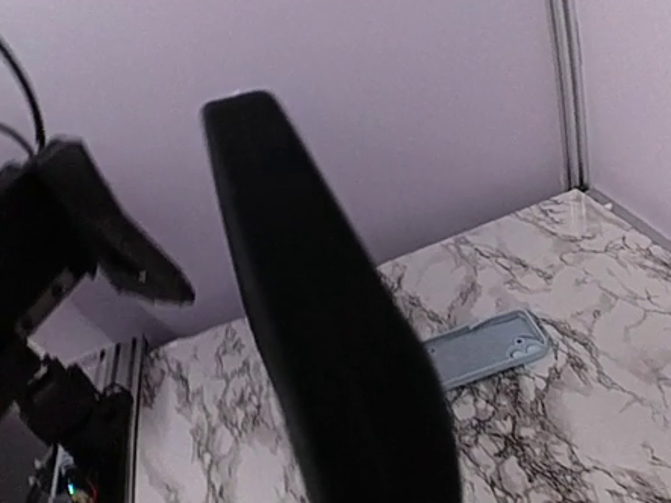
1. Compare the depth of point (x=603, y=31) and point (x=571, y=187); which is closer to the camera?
Point (x=603, y=31)
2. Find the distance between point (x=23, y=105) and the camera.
Approx. 56.6 cm
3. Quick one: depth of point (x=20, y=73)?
Approx. 54.9 cm
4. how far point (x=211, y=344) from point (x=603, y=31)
Approx. 68.9 cm
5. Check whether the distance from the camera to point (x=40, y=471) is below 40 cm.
No
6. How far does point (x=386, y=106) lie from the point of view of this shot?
Approx. 68.8 cm
